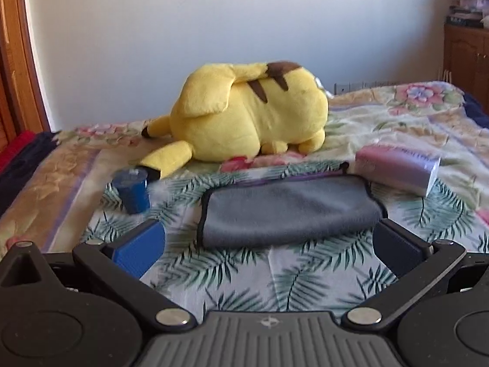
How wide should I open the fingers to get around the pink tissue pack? 7.5 centimeters
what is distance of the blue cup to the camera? 51.8 centimeters
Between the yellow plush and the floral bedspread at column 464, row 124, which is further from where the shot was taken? the floral bedspread
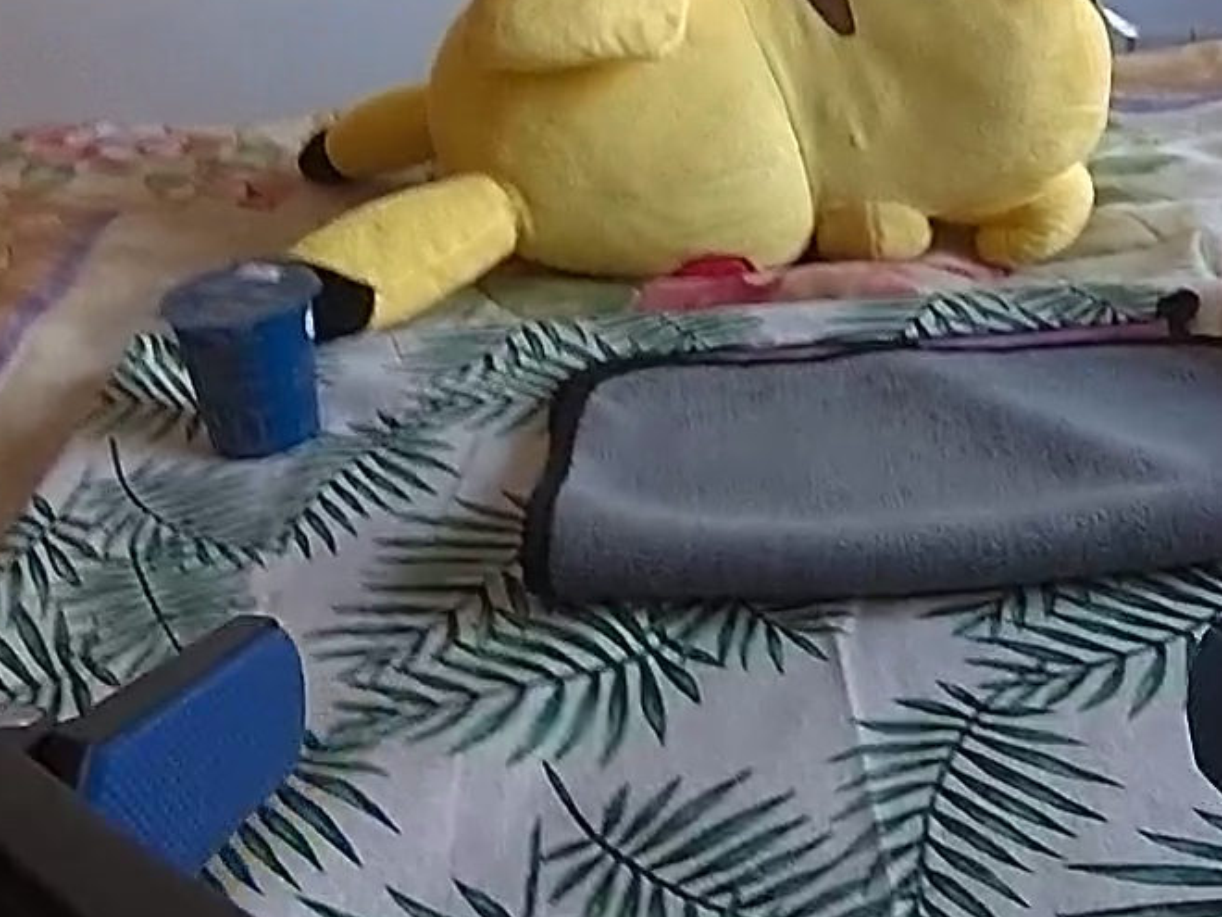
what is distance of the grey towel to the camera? 48.9 centimeters
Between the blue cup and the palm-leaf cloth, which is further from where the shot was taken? the blue cup
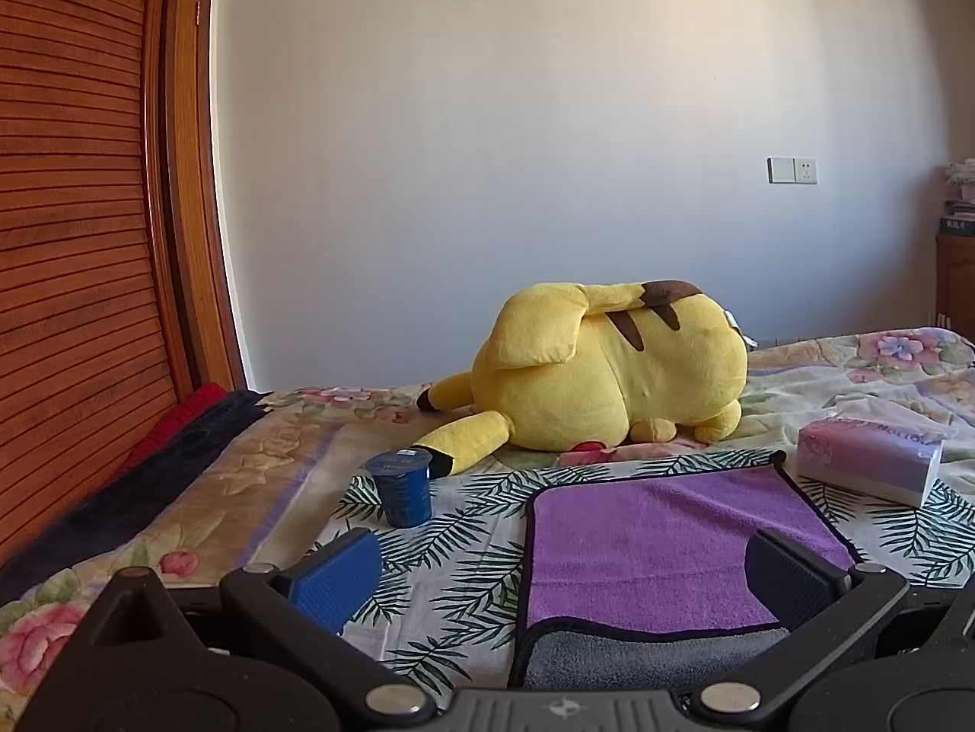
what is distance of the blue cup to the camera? 53.1 centimeters
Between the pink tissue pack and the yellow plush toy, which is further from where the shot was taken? the yellow plush toy
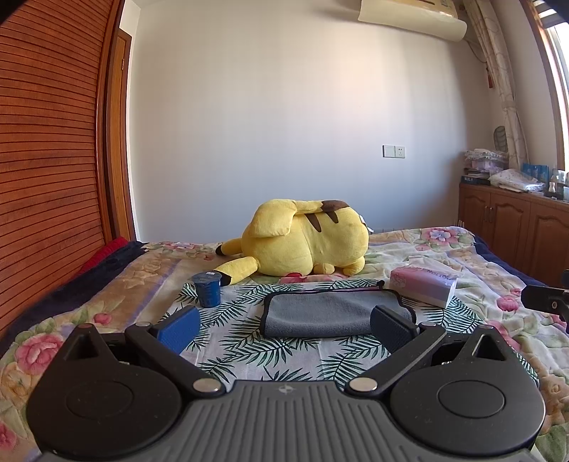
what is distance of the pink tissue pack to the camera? 52.4 centimeters
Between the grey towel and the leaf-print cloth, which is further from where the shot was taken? the grey towel
